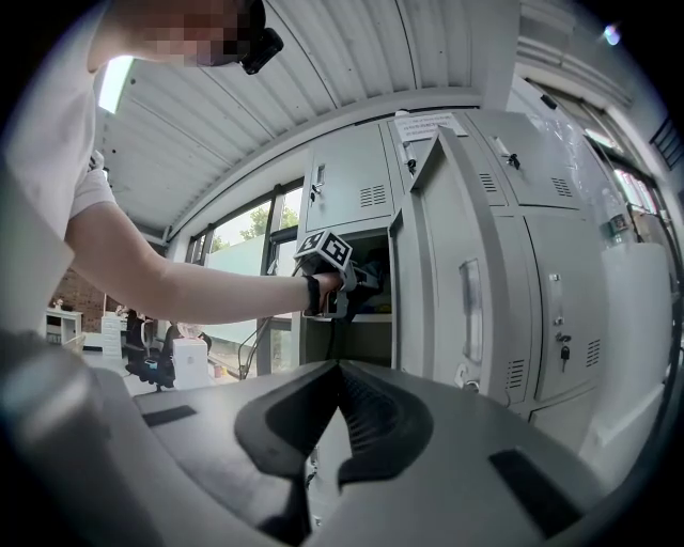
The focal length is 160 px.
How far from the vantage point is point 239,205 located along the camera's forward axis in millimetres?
1916

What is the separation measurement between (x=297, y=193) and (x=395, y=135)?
1.409 meters

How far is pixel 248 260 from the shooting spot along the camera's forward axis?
5.496ft

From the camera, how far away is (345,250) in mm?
299

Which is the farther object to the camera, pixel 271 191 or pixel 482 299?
pixel 271 191

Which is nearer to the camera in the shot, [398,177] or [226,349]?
[398,177]

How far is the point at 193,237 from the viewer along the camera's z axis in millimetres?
2558

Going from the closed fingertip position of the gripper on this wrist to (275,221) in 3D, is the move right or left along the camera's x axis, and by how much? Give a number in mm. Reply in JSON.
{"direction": "left", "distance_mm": 682}

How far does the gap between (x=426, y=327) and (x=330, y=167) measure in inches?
21.45

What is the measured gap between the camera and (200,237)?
2.458 meters

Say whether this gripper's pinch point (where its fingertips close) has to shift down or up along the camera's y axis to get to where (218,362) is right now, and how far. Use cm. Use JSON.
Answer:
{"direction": "down", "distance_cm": 101.4}

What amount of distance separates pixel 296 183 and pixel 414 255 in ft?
5.915

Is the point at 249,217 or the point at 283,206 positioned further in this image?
the point at 249,217

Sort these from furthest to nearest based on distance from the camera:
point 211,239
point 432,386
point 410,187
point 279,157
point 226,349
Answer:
point 211,239, point 226,349, point 279,157, point 410,187, point 432,386

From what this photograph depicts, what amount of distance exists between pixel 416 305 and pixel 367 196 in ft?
1.066

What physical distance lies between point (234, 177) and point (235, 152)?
308 millimetres

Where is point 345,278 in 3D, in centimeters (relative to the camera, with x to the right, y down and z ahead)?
(0.6, 0.2, 28.4)

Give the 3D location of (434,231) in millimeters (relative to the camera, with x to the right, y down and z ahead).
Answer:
(127, -63, 200)

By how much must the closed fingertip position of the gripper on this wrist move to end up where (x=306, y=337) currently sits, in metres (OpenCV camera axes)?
(-0.091, 0.110, 0.315)

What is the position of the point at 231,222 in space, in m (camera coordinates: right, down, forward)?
(-1.618, -0.800, 2.024)

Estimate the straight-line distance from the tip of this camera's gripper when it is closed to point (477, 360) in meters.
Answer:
0.120

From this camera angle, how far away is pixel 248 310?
0.207 meters

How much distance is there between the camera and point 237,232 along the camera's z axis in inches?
74.60

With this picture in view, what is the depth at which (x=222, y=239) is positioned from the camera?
6.721 ft

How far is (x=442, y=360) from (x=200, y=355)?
170.8 centimetres

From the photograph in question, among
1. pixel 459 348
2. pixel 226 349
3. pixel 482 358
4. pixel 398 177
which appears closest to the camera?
pixel 482 358

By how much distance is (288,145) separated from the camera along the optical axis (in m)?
1.259
